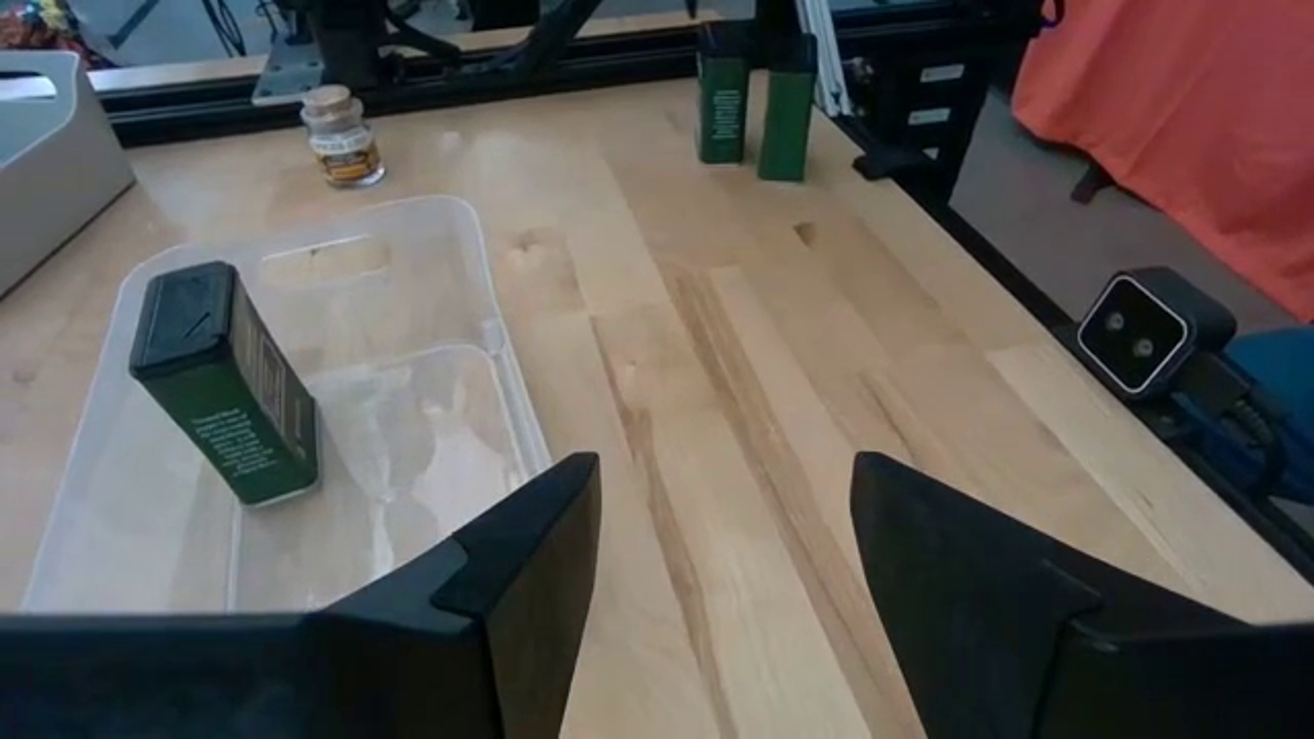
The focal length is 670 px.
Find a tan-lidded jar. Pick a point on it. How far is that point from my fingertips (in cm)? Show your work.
Where the fingertips would meet: pixel (724, 493), depth: about 11.0 cm
Tan-lidded jar: pixel (343, 146), depth: about 44.9 cm
Forward = object depth - fingertip depth = 44.9 - 11.0 = 33.9 cm
Right of the fingertips: about -22.7 cm
Down from the fingertips: about -17.5 cm
Total distance = sqrt(forward^2 + right^2 + down^2) = sqrt(33.9^2 + (-22.7)^2 + (-17.5)^2) = 44.4 cm
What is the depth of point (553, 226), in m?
0.428
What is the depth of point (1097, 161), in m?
2.159
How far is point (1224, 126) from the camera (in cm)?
174.9
